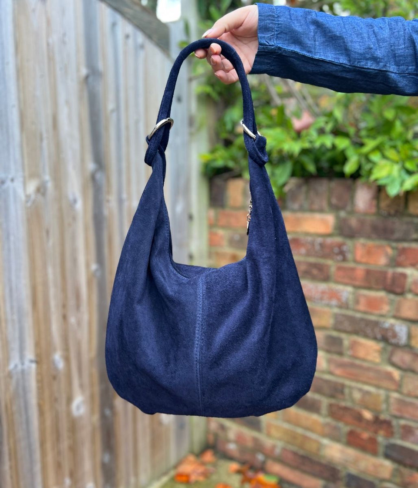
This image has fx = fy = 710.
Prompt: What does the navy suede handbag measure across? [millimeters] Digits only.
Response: 300

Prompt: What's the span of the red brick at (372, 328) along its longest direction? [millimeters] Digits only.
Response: 204

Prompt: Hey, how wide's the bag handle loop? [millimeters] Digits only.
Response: 142

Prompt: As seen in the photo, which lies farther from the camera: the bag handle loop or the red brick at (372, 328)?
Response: red brick

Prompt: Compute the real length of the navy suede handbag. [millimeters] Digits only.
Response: 583

